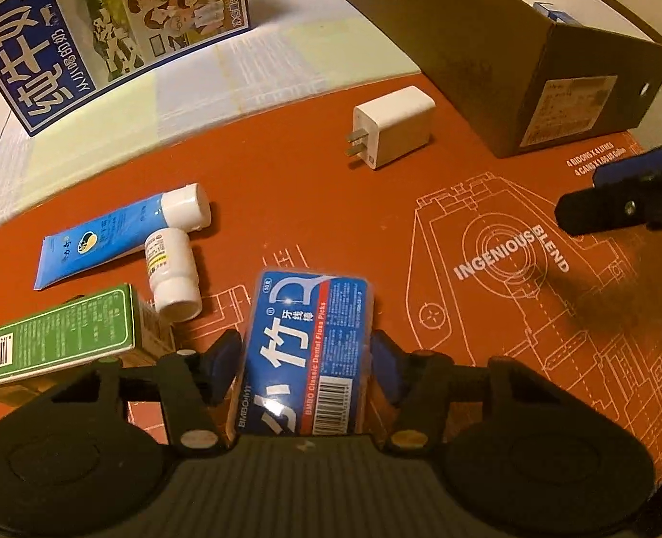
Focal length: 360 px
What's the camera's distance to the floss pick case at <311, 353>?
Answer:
13.9 centimetres
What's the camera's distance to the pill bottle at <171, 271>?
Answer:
16.9 centimetres
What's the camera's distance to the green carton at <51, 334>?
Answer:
11.9 centimetres
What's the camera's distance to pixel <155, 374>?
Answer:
8.8 centimetres
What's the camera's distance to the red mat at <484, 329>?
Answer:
18.2 centimetres
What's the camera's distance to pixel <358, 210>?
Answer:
21.9 centimetres
